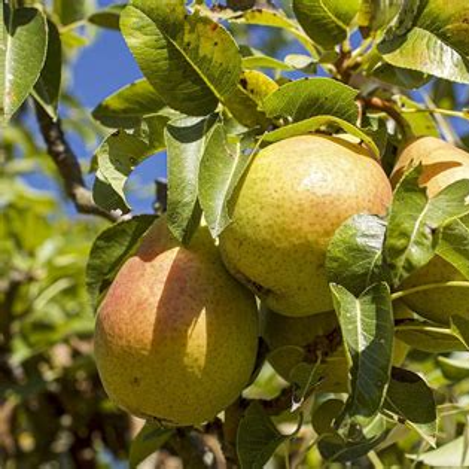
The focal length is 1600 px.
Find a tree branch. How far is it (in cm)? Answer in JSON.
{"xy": [69, 166], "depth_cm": 92.4}
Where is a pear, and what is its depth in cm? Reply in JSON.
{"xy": [176, 331], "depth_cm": 71.3}
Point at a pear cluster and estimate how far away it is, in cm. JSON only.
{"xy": [274, 277], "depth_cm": 70.7}
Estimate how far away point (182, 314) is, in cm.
71.5
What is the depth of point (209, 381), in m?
0.719
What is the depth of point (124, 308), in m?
0.722
